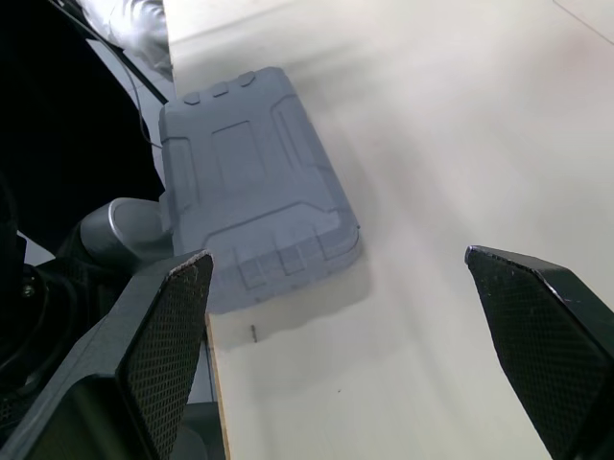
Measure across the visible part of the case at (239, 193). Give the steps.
True span ≈ 11.2 cm
Edge pixels: (171, 225), (325, 154)
Apparent span = √((325 − 171)² + (225 − 154)²) = 170 px
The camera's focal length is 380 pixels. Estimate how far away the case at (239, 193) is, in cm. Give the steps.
Distance = focal length × true span ÷ apparent span = 380 × 11.2 ÷ 170 = 25.0 cm
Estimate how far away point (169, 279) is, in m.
0.075
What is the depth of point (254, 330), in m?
0.237
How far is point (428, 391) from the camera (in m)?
0.206
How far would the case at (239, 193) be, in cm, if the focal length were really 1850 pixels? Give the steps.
Distance = focal length × true span ÷ apparent span = 1850 × 11.2 ÷ 170 = 121.9 cm
